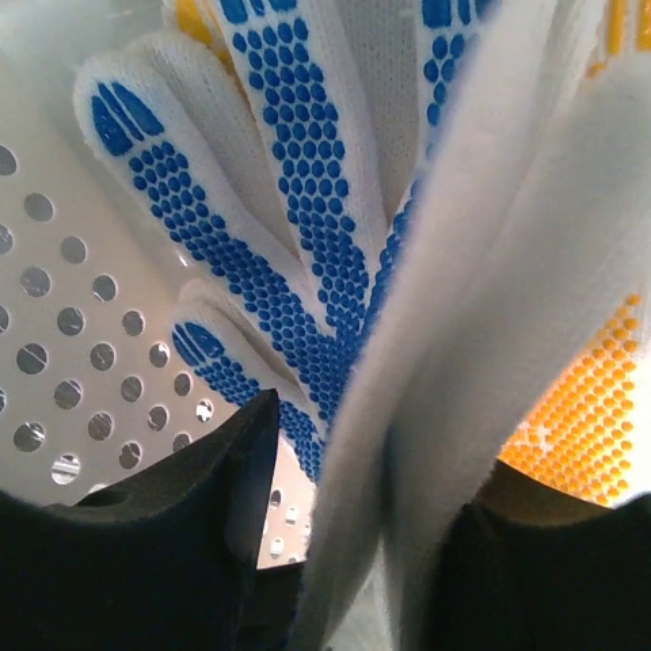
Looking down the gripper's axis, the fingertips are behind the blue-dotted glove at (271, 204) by 1.7 centimeters.
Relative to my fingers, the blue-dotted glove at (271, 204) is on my left.
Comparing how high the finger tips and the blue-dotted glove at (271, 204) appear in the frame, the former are lower.
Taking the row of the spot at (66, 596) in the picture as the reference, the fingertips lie above it.
